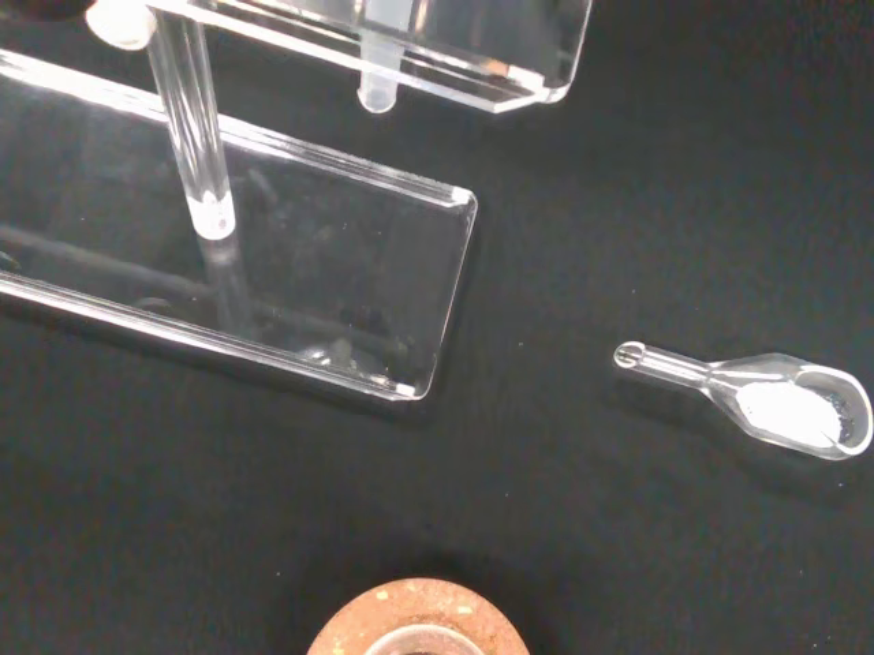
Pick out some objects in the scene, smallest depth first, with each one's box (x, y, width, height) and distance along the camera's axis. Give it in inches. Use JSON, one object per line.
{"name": "brown cork ring", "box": [307, 579, 221, 76], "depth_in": 10.6}
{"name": "clear glass weighing scoop", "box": [613, 341, 261, 119], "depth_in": 13.2}

